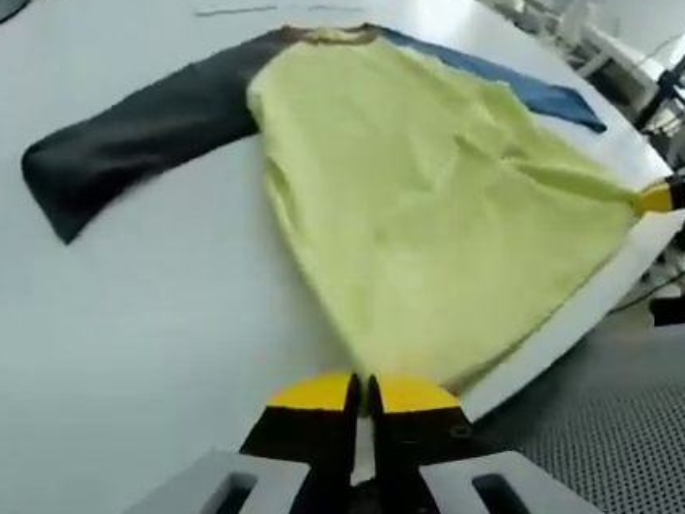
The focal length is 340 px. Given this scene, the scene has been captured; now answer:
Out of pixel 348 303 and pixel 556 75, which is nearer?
pixel 348 303

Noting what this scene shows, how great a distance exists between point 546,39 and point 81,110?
10.926 ft

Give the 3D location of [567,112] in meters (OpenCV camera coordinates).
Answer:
(0.333, -0.209, 0.394)

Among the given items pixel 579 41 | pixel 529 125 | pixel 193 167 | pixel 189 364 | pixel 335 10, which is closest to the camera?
pixel 189 364

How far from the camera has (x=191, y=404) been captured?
15.5 centimetres

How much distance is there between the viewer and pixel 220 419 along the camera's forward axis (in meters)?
0.154

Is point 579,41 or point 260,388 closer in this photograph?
point 260,388

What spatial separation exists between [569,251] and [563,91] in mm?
377

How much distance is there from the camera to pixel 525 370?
18.7 cm

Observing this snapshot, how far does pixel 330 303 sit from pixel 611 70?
2.807m

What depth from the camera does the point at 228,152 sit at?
247mm

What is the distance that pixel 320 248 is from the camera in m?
0.203

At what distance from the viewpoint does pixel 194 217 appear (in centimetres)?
21.4

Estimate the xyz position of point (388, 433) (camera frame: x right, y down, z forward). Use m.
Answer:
(0.011, 0.046, 0.079)

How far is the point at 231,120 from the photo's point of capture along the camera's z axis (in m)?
0.261

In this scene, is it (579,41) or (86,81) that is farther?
(579,41)

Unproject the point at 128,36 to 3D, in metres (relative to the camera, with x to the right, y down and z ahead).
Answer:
(-0.313, -0.303, 0.341)

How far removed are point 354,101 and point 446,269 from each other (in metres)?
0.178

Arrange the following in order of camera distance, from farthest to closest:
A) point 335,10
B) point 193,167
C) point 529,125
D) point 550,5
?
point 550,5
point 335,10
point 529,125
point 193,167

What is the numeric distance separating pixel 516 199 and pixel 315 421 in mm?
243

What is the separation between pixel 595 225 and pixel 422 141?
18.3cm

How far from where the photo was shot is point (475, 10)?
0.624 meters

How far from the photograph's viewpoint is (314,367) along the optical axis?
17.7 centimetres
